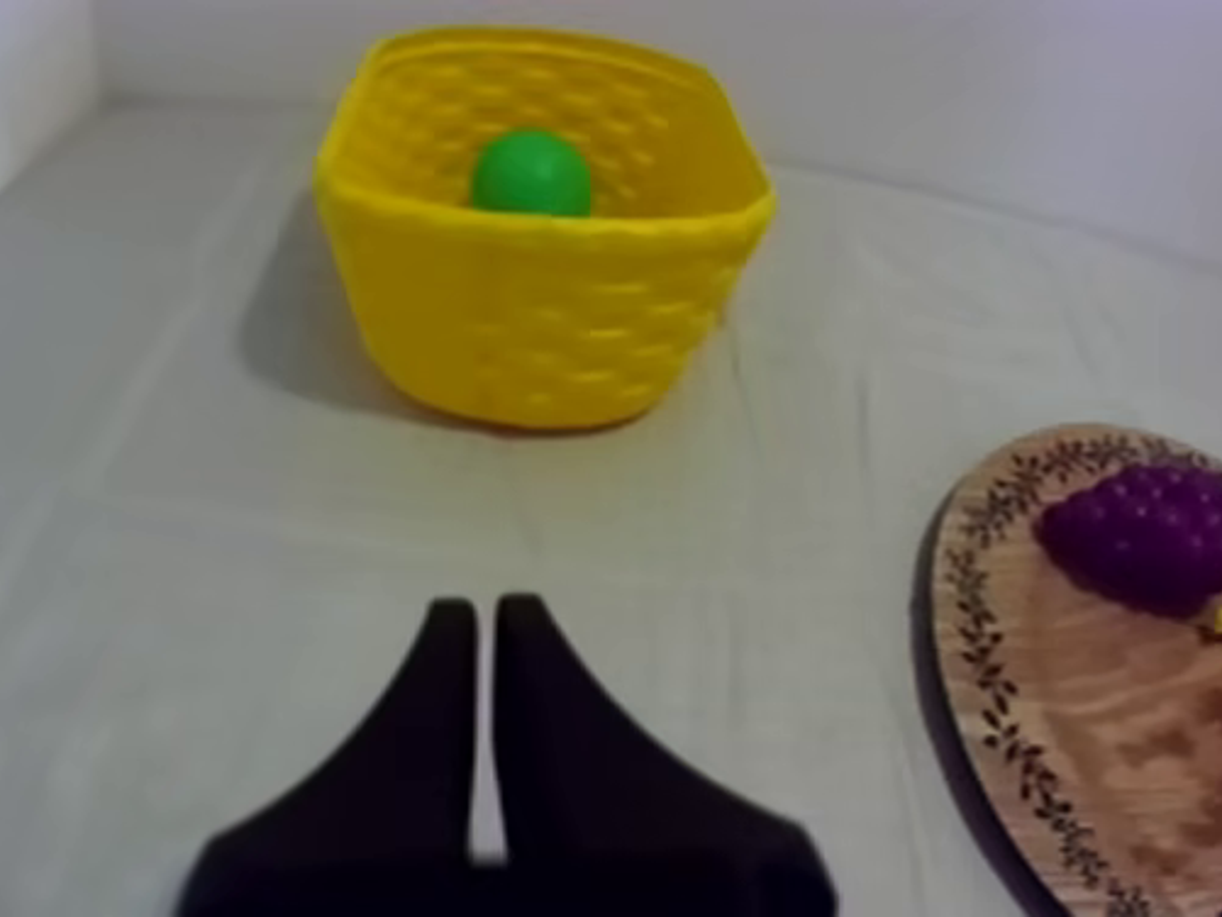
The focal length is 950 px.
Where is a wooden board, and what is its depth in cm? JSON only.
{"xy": [1101, 698], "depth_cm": 32.0}
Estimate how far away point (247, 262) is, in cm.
53.2
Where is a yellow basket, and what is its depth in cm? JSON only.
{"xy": [537, 315], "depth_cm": 36.7}
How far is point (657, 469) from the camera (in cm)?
42.7
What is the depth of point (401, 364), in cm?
41.3
